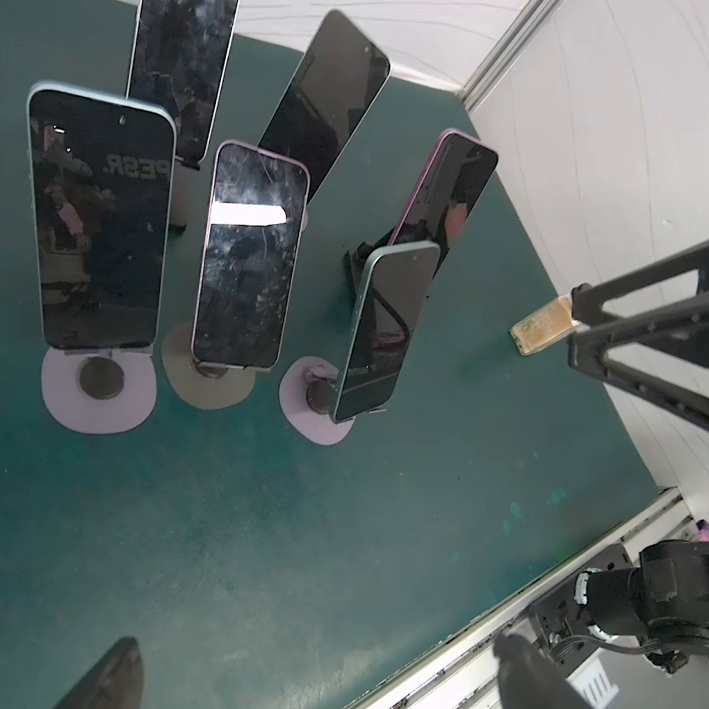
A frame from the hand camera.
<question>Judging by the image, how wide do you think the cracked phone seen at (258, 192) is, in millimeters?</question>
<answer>68 mm</answer>
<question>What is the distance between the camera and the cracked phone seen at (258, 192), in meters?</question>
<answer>0.333 m</answer>
